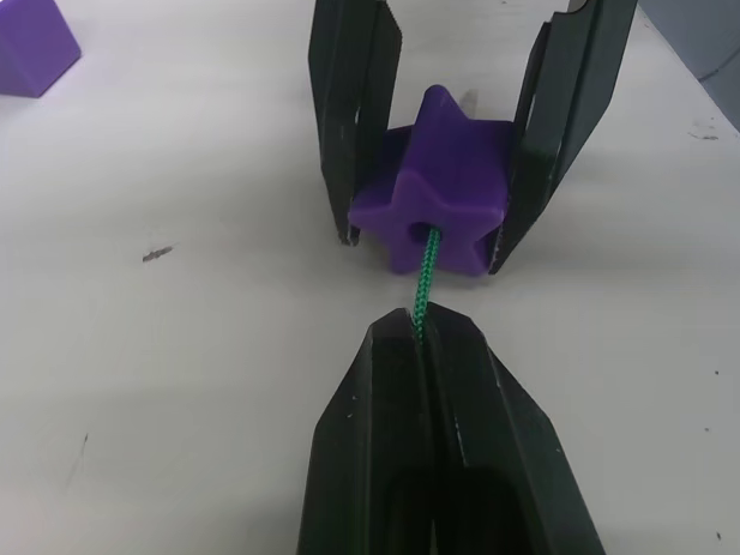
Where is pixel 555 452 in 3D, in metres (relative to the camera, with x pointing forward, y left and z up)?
(0.062, -0.025, -0.023)

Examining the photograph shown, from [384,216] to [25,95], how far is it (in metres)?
0.16

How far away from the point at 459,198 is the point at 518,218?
0.01m

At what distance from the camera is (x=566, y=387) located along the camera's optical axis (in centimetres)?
9.8

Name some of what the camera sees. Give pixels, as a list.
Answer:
- green lace (426, 261)

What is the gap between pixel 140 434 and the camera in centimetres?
9.6

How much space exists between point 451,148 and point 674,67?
5.00 inches

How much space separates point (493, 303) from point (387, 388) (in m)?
0.05

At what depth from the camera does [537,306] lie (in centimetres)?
10.9

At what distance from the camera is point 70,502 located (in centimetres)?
8.9

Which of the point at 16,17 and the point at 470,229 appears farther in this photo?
the point at 16,17

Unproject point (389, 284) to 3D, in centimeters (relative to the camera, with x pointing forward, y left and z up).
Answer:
(11.3, -0.5, -0.2)

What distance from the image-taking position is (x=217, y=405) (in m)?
0.10

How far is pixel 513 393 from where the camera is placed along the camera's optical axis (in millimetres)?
68

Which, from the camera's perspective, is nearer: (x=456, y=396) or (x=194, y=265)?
(x=456, y=396)

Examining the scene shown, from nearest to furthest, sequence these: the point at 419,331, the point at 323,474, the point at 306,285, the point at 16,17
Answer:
the point at 323,474
the point at 419,331
the point at 306,285
the point at 16,17

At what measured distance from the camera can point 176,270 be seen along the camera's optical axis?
120 millimetres

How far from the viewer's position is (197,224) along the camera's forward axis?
5.05 inches
